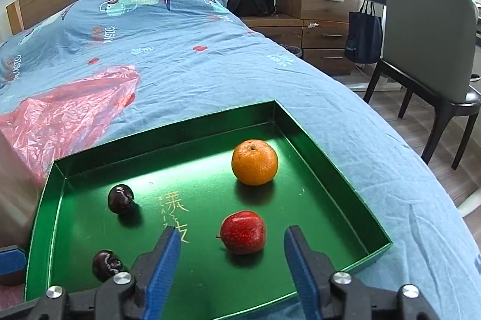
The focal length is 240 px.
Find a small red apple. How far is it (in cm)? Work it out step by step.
Location: (242, 233)
Opposite edges: (219, 232), (265, 232)
Span in the image = 265 - 219 = 46 px
Actual span ≈ 3.4 cm
Depth = focal length × actual span / span in the image = 240 × 3.4 / 46 = 17.7 cm
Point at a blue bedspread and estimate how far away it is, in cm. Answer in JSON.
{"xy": [198, 62], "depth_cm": 51.3}
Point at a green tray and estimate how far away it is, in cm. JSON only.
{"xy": [176, 167], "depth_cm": 26.6}
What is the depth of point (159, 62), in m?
0.54
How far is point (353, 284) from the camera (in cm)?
7.1
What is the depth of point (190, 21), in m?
0.93
